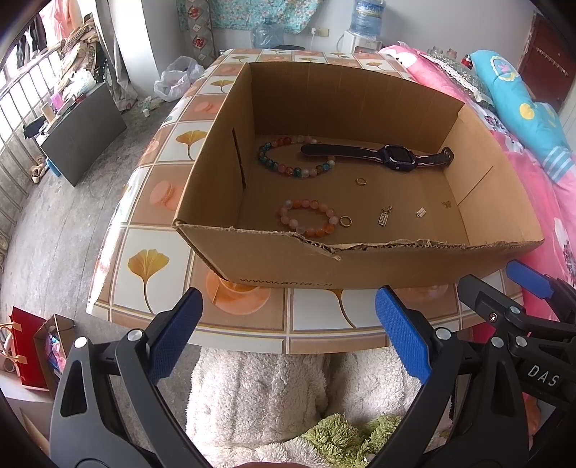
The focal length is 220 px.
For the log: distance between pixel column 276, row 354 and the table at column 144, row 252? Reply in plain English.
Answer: Straight line: 17.1 centimeters.
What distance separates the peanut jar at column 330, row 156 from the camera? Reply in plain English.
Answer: There isn't a peanut jar in this view.
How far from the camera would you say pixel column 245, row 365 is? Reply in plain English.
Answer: Around 17.4 centimeters.
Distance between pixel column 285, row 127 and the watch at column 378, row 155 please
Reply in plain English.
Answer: Best guess: 13.1 centimeters.
